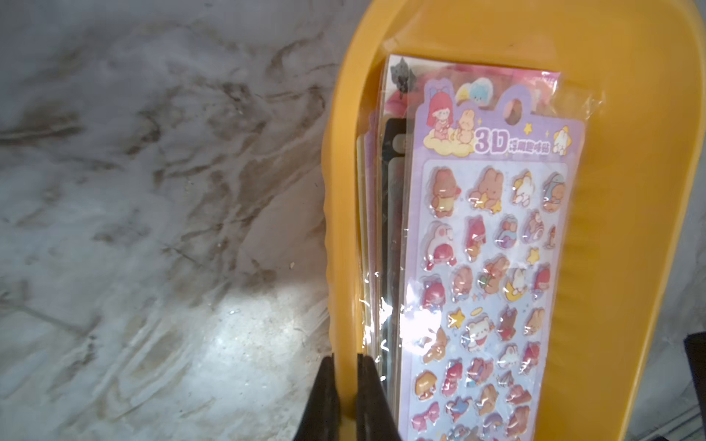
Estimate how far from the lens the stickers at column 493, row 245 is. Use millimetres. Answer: 119mm
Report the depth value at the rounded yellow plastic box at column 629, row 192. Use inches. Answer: 5in
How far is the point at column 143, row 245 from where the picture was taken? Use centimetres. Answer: 11cm
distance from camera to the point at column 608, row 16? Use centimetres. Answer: 10cm
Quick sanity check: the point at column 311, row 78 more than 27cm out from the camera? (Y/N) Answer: N
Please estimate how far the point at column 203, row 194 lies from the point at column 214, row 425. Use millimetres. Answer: 114mm
